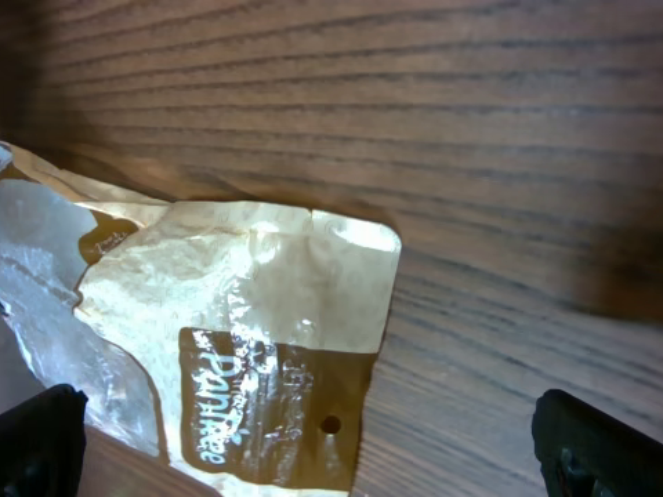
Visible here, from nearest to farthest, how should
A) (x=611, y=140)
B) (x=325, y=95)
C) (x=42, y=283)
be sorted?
(x=611, y=140), (x=325, y=95), (x=42, y=283)

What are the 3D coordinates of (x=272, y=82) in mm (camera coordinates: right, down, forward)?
(-18, -51, 136)

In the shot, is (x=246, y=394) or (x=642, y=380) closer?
(x=642, y=380)

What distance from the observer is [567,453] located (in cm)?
8.4

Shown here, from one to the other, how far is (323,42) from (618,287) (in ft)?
0.319

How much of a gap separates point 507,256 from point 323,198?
0.183ft

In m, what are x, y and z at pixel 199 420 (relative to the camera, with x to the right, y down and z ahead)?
(-0.047, 0.062, 0.160)

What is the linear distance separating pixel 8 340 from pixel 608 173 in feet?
1.286

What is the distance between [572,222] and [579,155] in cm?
1.6

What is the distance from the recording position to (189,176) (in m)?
0.168

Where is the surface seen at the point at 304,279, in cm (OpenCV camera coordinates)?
(-0.8, 0.9, 13.7)

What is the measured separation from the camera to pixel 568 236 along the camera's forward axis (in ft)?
0.352

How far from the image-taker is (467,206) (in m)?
0.117

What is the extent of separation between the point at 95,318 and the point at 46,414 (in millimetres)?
86

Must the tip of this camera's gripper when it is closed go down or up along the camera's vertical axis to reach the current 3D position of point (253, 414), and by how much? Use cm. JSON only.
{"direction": "down", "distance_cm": 2.3}

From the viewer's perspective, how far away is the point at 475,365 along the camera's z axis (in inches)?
5.17

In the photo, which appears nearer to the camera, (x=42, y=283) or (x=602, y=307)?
(x=602, y=307)

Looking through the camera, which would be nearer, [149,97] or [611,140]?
[611,140]

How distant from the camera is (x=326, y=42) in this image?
123 mm

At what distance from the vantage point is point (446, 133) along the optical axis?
11.4cm

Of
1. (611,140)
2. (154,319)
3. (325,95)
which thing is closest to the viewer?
(611,140)

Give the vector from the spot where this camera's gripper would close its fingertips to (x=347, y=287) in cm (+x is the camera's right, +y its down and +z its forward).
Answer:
(0.7, -2.2, 4.3)

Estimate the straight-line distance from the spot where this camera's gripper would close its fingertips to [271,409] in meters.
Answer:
0.063

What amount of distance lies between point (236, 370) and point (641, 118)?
129 millimetres

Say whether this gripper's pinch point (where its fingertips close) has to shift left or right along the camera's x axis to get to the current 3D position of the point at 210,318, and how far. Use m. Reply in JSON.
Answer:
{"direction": "left", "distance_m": 0.036}

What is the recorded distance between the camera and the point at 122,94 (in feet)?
0.567

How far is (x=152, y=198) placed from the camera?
0.183 metres
